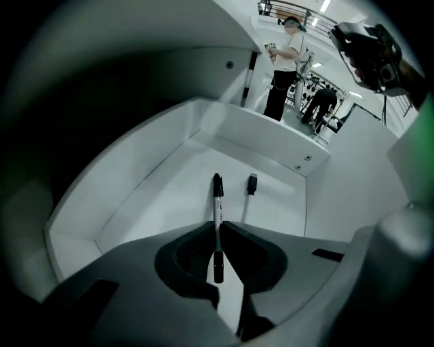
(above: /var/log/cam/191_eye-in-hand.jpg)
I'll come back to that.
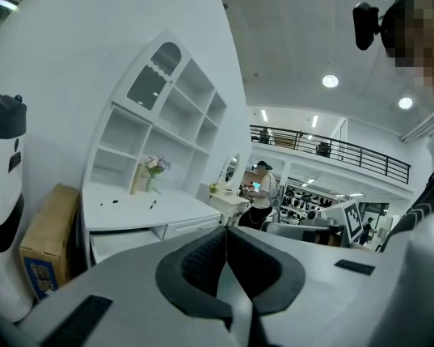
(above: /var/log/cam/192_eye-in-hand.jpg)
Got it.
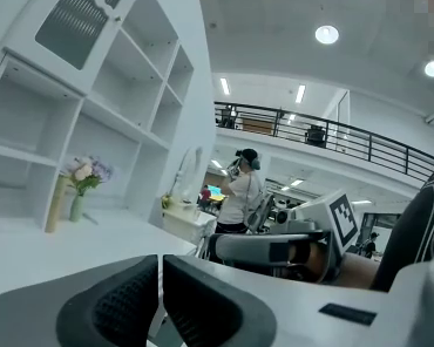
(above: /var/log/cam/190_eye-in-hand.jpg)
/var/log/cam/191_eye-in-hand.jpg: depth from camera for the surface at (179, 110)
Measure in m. 0.150 meters.
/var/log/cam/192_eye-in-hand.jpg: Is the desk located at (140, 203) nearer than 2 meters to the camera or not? Yes.
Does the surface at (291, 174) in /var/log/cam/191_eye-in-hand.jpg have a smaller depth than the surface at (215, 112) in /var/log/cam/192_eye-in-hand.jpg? Yes.
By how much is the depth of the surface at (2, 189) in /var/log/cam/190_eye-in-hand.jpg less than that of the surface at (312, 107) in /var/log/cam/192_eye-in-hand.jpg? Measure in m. 3.418 meters.
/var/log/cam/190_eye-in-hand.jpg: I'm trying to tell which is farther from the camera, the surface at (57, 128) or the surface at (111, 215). The surface at (111, 215).
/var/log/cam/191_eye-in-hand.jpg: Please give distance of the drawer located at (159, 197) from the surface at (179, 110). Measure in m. 0.143 meters.
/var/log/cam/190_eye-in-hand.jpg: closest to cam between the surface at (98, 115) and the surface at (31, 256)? The surface at (31, 256).
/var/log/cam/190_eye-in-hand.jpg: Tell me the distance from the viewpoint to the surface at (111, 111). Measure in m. 0.602 meters.
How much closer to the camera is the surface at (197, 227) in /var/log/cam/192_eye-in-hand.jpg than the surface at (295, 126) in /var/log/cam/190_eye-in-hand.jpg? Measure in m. 4.519 meters.
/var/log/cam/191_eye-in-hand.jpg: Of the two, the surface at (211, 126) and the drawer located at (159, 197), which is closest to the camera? The drawer located at (159, 197).
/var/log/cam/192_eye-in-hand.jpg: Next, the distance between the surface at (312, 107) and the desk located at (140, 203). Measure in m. 6.136 meters.
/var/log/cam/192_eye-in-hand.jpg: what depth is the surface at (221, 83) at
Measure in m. 1.533 meters.
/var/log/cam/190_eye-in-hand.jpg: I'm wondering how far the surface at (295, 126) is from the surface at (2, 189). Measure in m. 6.176 meters.
